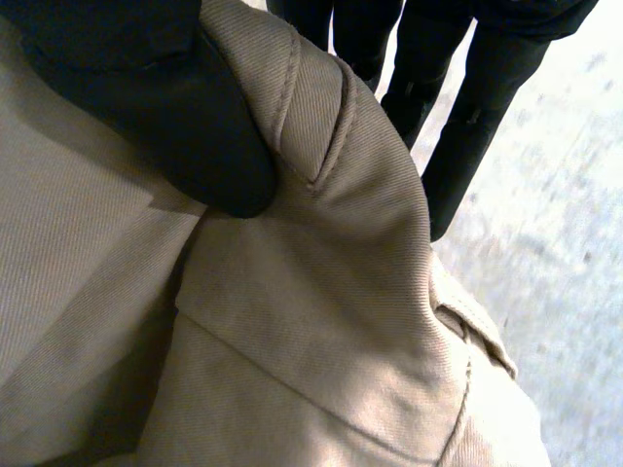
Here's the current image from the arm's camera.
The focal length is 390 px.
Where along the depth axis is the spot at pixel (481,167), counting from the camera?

Roughly 623 millimeters from the viewpoint.

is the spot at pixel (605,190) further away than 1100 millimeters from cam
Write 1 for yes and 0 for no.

0

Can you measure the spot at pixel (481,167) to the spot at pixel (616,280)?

250 millimeters or so.

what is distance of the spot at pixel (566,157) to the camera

Around 591 millimeters.

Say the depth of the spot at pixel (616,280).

It's 546 millimeters away.

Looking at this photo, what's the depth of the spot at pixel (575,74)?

Somewhere near 606 millimeters.

